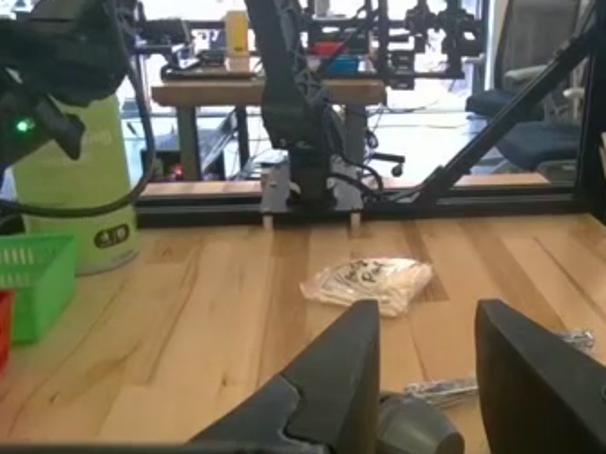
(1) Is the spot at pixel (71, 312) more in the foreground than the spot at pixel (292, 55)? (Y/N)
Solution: Y
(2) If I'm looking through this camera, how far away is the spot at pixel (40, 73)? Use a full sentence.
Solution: The spot at pixel (40, 73) is at a depth of 42.7 cm.
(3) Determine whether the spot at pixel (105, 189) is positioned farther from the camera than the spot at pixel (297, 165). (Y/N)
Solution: N
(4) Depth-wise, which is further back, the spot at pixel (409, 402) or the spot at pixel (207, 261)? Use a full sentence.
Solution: Between the spot at pixel (409, 402) and the spot at pixel (207, 261), the object deeper in the scene is the spot at pixel (207, 261).
